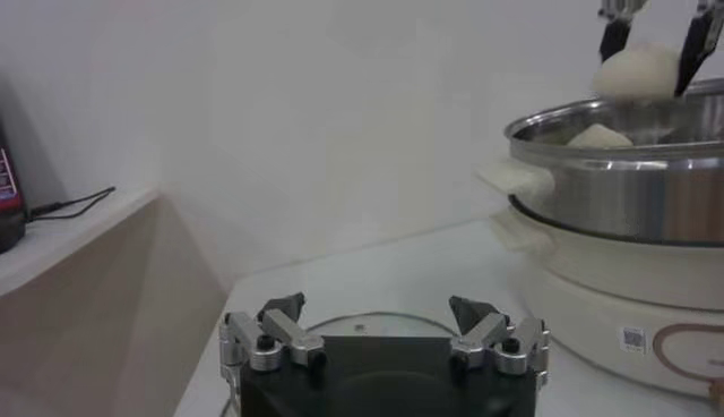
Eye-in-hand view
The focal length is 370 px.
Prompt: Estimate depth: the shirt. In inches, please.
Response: No shirt in view, so I can't say.

